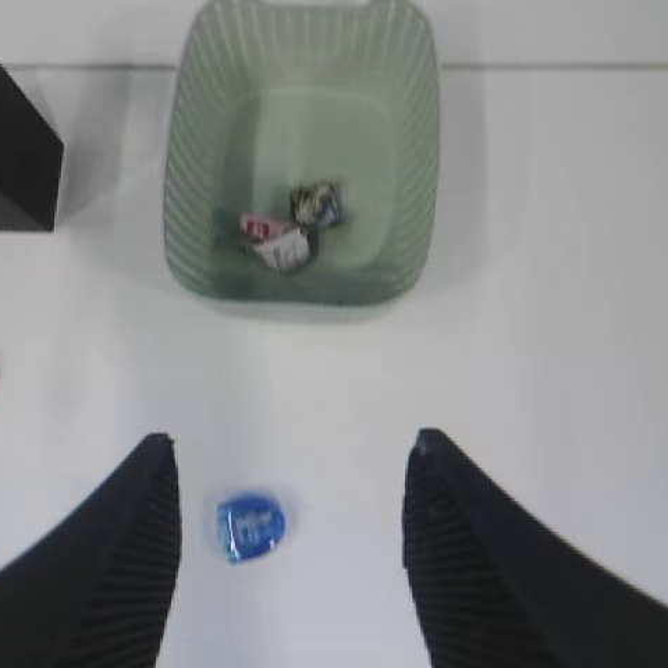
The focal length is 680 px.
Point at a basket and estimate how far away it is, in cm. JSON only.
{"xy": [195, 167], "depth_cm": 44.8}
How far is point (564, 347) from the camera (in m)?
0.445
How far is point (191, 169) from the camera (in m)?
0.439
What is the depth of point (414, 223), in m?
0.427
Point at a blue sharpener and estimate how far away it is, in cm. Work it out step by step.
Pixel: (251, 526)
Endpoints: (217, 536), (285, 513)
Size in pixels = sqrt((285 - 217)^2 + (536 - 513)^2) = 72 px
True size ≈ 4.2 cm
Distance = focal length * true size / size in pixels = 680 * 4.2 / 72 = 39.7 cm
